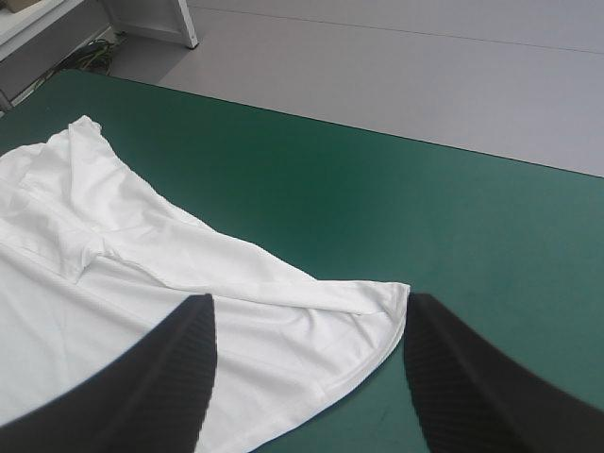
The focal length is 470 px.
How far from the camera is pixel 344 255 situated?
0.602 m

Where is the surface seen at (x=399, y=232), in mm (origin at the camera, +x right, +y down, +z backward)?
(131, 37, -616)

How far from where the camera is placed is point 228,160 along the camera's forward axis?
747 mm

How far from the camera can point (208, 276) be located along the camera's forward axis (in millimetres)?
599

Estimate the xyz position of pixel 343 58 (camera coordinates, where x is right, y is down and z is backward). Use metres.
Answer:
(0.210, -0.729, -2.324)

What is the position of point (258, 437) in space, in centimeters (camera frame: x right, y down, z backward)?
(-4.2, 23.1, -46.7)

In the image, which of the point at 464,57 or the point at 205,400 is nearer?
the point at 205,400

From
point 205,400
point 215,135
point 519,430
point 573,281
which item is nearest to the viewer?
point 519,430

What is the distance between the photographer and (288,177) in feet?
2.322

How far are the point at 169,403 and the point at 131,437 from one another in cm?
1.9

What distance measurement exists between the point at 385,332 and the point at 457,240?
162 mm

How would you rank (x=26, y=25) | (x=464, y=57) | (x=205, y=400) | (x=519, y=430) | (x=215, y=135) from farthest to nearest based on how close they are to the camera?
(x=464, y=57)
(x=26, y=25)
(x=215, y=135)
(x=205, y=400)
(x=519, y=430)

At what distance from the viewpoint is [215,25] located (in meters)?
2.732

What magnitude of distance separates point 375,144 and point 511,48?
181.0cm

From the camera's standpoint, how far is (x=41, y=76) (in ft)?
8.675

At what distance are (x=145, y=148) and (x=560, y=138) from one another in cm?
157.7

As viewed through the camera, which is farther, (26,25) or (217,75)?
(217,75)

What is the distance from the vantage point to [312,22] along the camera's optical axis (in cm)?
260.0

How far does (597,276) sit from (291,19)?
243.0cm

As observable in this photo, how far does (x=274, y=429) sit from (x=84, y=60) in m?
2.746

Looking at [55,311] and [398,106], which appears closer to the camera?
[55,311]

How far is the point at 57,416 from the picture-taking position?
69 mm

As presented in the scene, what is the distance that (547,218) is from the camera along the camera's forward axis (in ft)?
1.987
